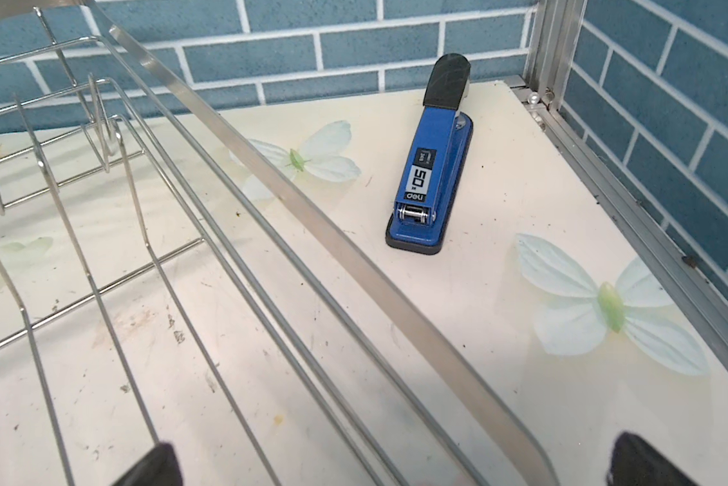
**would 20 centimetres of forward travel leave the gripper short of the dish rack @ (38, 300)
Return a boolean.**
false

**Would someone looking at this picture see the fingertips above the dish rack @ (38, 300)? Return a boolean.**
false

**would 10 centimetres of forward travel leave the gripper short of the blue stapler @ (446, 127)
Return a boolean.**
true

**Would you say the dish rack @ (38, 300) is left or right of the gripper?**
left

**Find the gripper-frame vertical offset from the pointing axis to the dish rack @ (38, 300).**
6.9 centimetres down

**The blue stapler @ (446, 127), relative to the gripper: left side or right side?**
right

